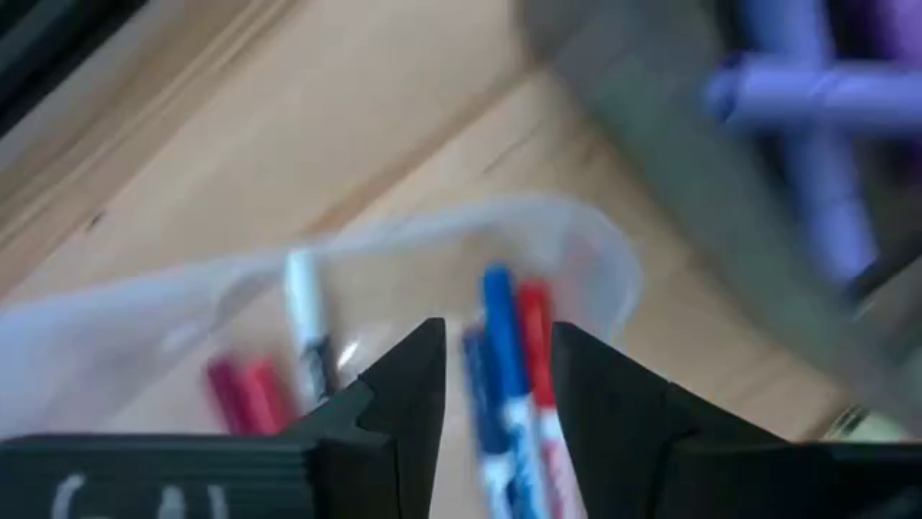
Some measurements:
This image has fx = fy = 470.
Left/right offset of the glossy pink plastic marker at pixel (533, 296) with respect to the end effector? 1.4 cm to the right
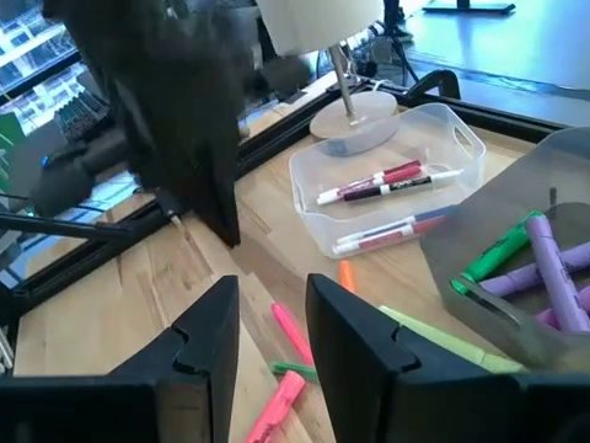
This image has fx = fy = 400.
Left/right offset of the glossy pink plastic marker at pixel (287, 321) with respect to the end effector? 4.0 cm to the right
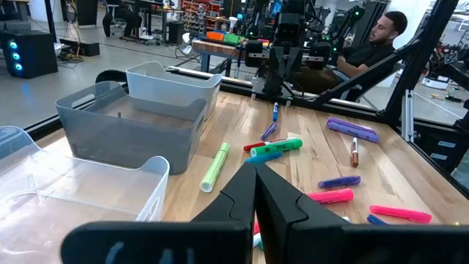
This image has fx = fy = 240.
Left/right offset of the blue-capped marker at pixel (347, 180) with respect to the end effector? 17.4 cm to the right
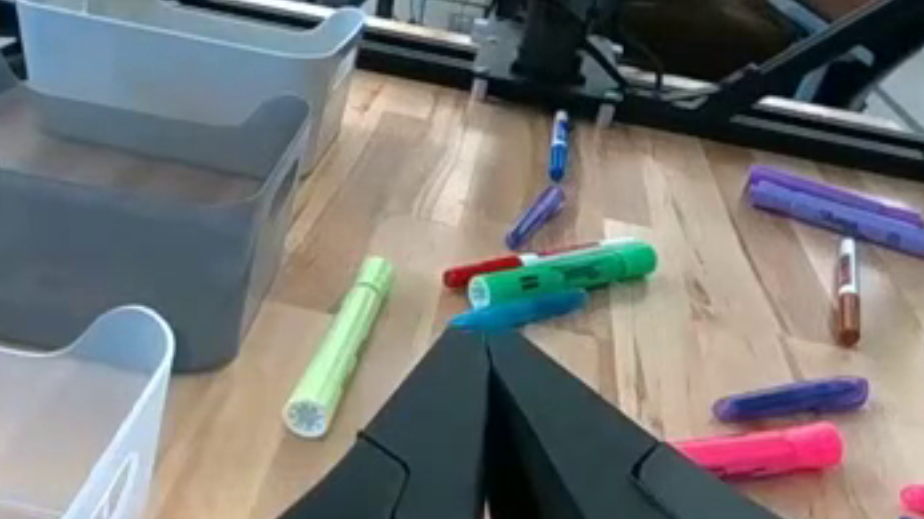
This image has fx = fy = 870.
Left/right offset of the yellow highlighter with respect to the end effector? 4.8 cm to the left
